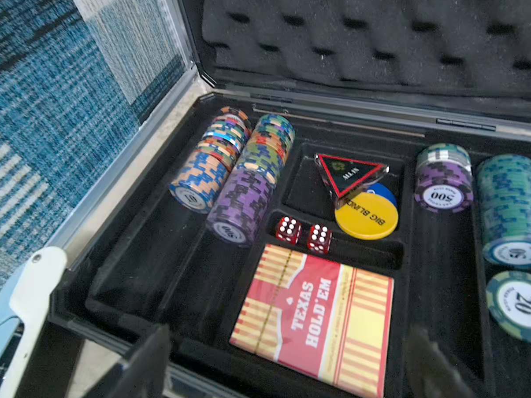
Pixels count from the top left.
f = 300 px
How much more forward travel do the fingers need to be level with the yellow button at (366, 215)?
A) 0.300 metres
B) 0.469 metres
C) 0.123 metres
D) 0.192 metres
C
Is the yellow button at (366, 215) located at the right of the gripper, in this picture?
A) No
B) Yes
B
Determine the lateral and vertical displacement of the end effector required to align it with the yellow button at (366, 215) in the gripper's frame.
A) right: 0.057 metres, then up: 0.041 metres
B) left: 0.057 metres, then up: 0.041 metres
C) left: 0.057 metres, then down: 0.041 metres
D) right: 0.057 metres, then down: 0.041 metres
D
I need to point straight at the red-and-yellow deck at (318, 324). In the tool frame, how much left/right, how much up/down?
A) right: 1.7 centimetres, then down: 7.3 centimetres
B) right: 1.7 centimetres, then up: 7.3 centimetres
A
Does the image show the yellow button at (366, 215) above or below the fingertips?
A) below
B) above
B
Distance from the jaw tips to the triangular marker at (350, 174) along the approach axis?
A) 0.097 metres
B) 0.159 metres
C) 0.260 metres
B
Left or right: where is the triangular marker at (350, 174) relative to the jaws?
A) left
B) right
B
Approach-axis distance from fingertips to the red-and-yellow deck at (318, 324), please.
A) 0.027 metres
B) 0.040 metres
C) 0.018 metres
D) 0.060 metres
D
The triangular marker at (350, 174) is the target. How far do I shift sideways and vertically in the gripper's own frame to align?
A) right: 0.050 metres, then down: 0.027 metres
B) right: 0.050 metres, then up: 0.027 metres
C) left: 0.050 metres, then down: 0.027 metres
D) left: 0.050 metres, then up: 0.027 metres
A
